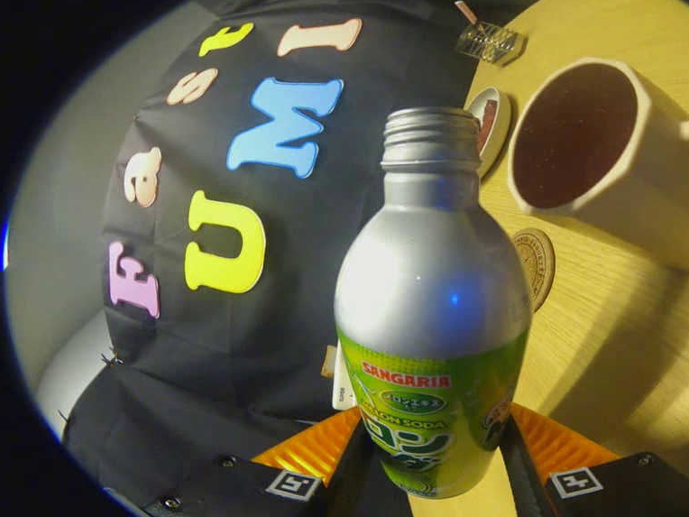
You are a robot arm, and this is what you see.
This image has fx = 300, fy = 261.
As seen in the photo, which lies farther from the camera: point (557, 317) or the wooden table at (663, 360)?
Point (557, 317).
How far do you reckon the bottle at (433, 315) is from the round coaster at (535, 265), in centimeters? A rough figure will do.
23 cm.
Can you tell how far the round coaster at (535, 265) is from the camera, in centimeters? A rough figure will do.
24 cm.
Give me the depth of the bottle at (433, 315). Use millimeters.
69 mm.
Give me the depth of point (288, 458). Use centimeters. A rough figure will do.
9 cm.
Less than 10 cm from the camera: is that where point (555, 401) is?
No.
